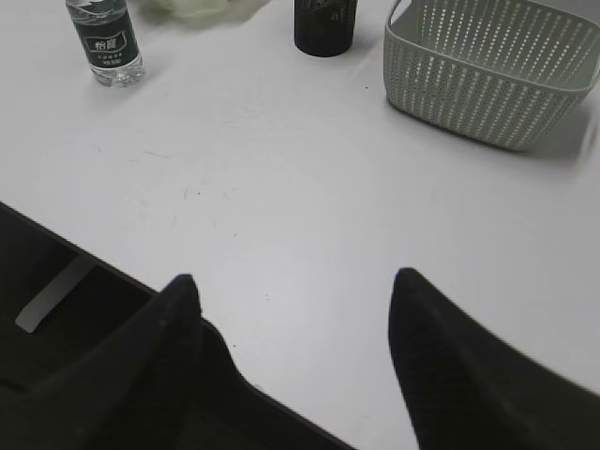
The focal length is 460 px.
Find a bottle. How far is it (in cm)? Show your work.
Position in the image: (103, 22)
Edges: (83, 47), (133, 32)
Span in the image = √((133 − 83)² + (47 − 32)²) = 52 px
Real span ≈ 5.4 cm
Distance from the camera = focal length × real span / span in the image = 460 × 5.4 / 52 = 47.8 cm
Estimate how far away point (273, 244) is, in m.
0.403
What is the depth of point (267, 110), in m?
0.517
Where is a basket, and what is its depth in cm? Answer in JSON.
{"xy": [532, 51], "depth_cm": 52.4}
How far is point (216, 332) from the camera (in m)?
0.353
